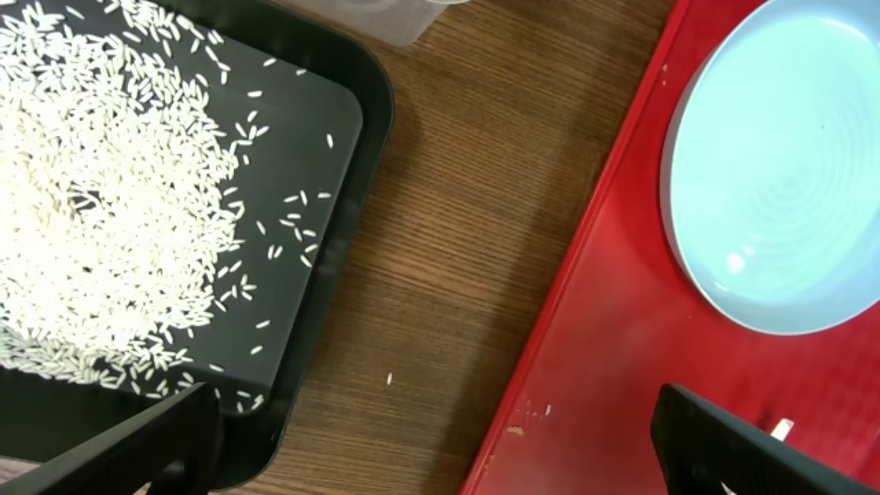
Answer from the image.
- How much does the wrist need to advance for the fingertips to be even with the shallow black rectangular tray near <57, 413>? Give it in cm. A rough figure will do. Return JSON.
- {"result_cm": 7}
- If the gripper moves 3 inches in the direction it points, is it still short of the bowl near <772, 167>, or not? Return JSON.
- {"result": true}
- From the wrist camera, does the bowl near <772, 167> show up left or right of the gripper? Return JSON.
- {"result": "right"}
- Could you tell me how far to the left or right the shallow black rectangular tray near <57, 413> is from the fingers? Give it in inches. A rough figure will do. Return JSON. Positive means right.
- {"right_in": -6}
